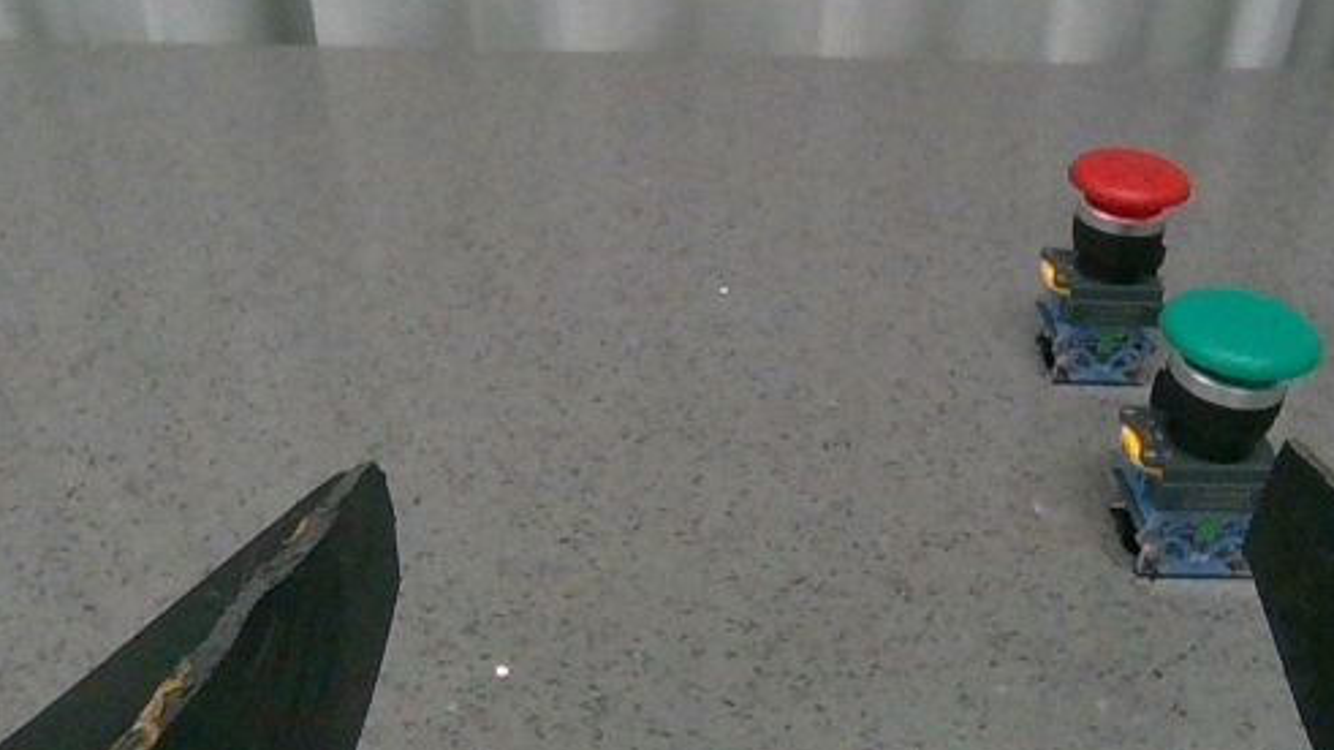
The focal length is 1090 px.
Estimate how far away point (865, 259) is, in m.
0.45
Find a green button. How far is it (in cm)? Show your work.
Pixel: (1242, 335)
Endpoints: (1166, 336), (1316, 336)
Apparent span = 1316 - 1166 = 150 px
Real span ≈ 3.5 cm
Depth = focal length * real span / apparent span = 1090 * 3.5 / 150 = 25.4 cm
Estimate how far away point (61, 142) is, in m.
0.56
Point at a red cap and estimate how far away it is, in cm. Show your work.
Pixel: (1123, 180)
Endpoints: (1074, 183), (1188, 183)
Apparent span = 1188 - 1074 = 114 px
Real span ≈ 3.5 cm
Depth = focal length * real span / apparent span = 1090 * 3.5 / 114 = 33.5 cm
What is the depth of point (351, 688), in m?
0.09
